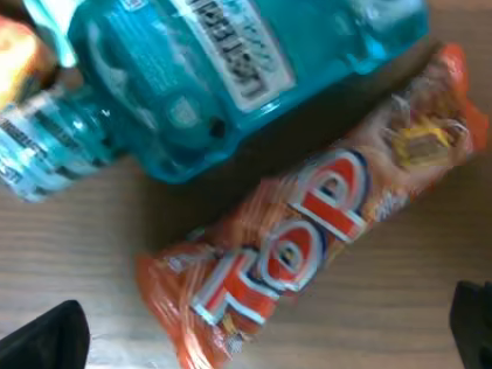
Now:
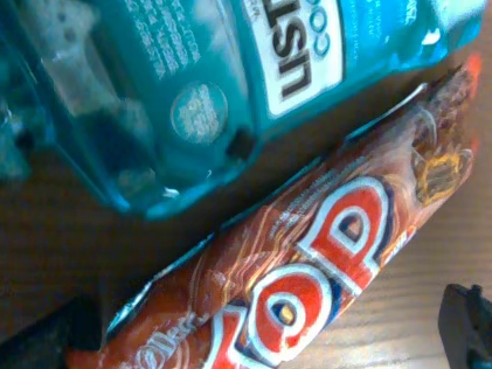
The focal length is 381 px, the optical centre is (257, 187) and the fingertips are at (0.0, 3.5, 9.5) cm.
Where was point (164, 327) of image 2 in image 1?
[189, 251]
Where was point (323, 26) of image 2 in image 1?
[267, 53]
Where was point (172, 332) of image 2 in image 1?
[195, 254]
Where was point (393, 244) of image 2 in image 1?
[374, 200]
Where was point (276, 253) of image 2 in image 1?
[274, 211]
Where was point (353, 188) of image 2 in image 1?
[329, 160]
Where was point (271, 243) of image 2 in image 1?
[270, 203]
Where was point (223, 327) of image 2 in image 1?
[235, 259]
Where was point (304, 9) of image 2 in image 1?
[249, 47]
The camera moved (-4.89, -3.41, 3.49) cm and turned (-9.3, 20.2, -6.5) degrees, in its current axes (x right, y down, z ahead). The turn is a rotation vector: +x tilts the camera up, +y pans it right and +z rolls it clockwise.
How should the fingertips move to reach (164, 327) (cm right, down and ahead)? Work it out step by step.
In image 1: (189, 251)
Lens distortion: small
With the camera's turn undone = (189, 251) rotated by (9.3, -20.2, 6.5) degrees = (32, 175)
Parallax in y = 175 - 327 = -152 px
Pixels from centre = 175 - 187 = -12 px
Depth = (focal length * move down - pixels from centre * move ahead) / parallax = (381 * (-3.41) - (-12) * 3.49) / (-152) = (-1299.21 - (-41.88)) / (-152) = -1257.33 / (-152) = 8.3 cm
Right of the camera = (x - centre x) * depth / focal length = (164 - 257) * 8.3 / 381 = -2.0 cm
Down from the camera = (y - centre y) * depth / focal length = (327 - 187) * 8.3 / 381 = 3.0 cm
From the fingertips = (right, down, depth) - fingertips = (-2.0, 3.0, 8.3) - (0.0, 3.5, 9.5) = (-2.0, -0.5, -1.2) cm
Would the fingertips close on that exact spot? maybe
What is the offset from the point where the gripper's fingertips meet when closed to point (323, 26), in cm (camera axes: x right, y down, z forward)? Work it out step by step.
In image 1: (267, 53)
Lens distortion: small
With the camera's turn undone = (267, 53) rotated by (9.3, -20.2, 6.5) degrees = (145, -37)
Parallax in x = 145 - 323 = -178 px
Pixels from centre = 145 - 257 = -112 px
Depth = (focal length * move right - pixels from centre * move ahead) / parallax = (381 * (-4.89) - (-112) * 3.49) / (-178) = (-1863.09 - (-390.88)) / (-178) = -1472.21 / (-178) = 8.3 cm
Right of the camera = (x - centre x) * depth / focal length = (323 - 257) * 8.3 / 381 = 1.4 cm
Down from the camera = (y - centre y) * depth / focal length = (26 - 187) * 8.3 / 381 = -3.5 cm
From the fingertips = (right, down, depth) - fingertips = (1.4, -3.5, 8.3) - (0.0, 3.5, 9.5) = (1.4, -7.0, -1.2) cm
Would the fingertips close on that exact spot? no
